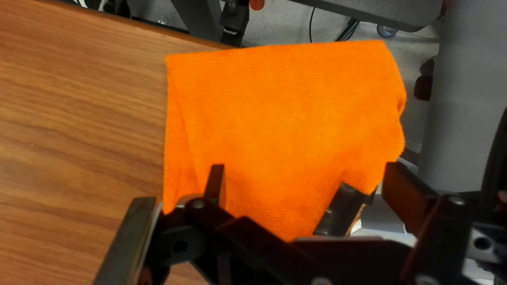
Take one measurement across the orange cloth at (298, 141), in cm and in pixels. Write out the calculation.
Real span ~ 16.8 cm
Edge pixels: (164, 147), (403, 137)
Span in pixels = sqrt((403 - 164)**2 + (147 - 137)**2) = 239 px
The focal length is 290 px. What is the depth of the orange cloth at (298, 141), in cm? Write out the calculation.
Depth = focal length * real span / span in pixels = 290 * 16.8 / 239 = 20.4 cm
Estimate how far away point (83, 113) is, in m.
0.213
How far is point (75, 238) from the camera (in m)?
0.216
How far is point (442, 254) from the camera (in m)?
0.080
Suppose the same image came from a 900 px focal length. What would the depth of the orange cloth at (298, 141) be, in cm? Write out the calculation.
Depth = focal length * real span / span in pixels = 900 * 16.8 / 239 = 63.3 cm
